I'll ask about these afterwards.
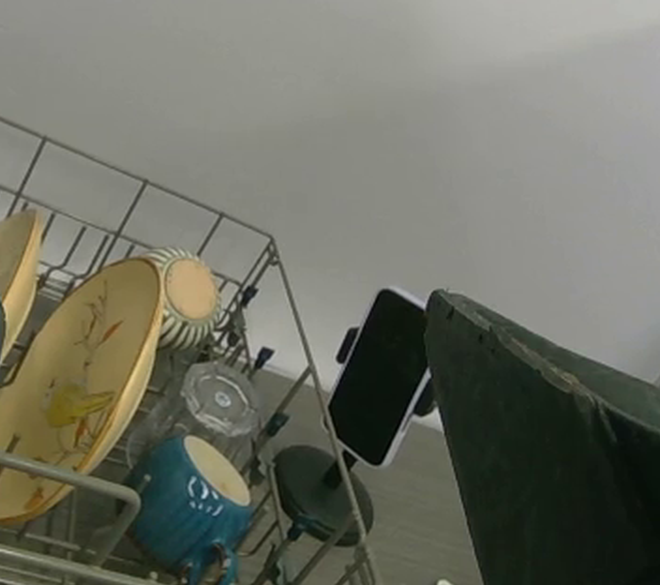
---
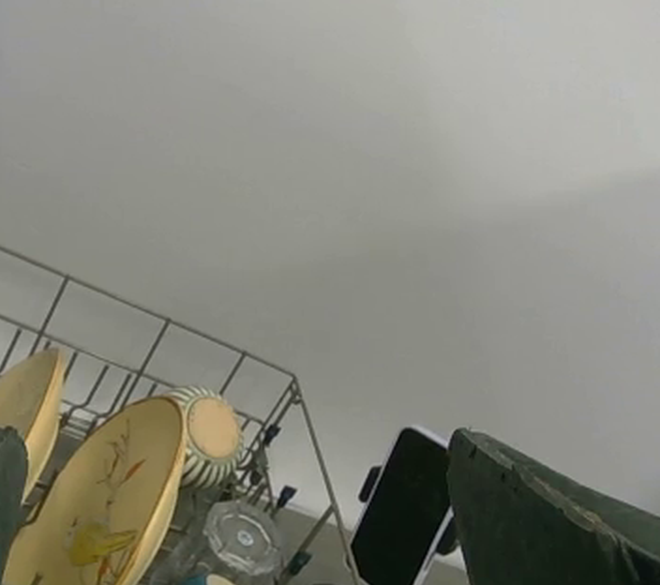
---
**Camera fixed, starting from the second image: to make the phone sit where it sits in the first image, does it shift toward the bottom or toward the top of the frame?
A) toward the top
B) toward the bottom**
A) toward the top

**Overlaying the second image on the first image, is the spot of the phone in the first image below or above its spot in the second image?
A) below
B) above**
B) above

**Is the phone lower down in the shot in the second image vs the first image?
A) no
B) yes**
B) yes

